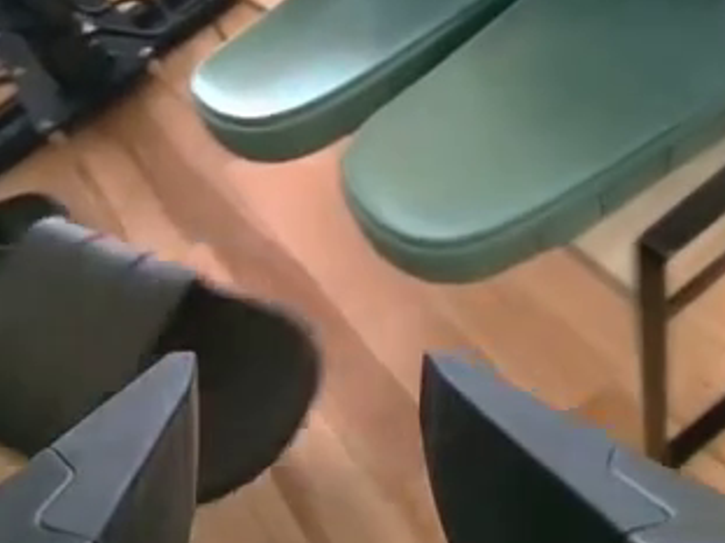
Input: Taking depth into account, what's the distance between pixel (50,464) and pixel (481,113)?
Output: 24.0 centimetres
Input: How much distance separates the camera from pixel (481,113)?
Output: 28.3 centimetres
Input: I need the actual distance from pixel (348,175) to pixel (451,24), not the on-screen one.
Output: 8.5 centimetres
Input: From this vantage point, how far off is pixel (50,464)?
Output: 6.7 centimetres
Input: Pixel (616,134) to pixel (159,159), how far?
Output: 41.0 centimetres
